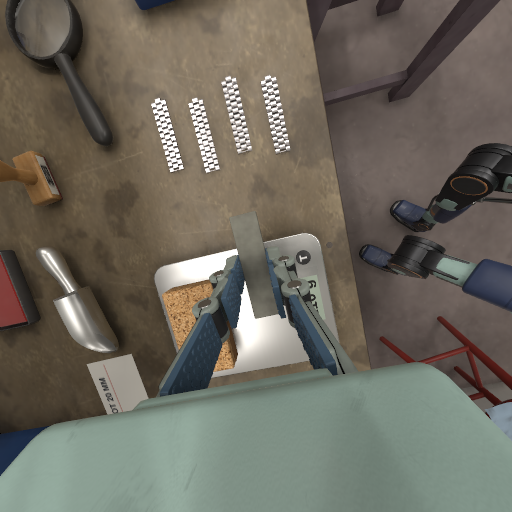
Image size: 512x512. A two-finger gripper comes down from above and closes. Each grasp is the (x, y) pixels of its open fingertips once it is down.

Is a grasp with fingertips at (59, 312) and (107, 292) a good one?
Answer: Yes

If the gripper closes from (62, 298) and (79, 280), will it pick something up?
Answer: No

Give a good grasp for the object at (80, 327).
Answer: [[59, 316], [110, 292]]

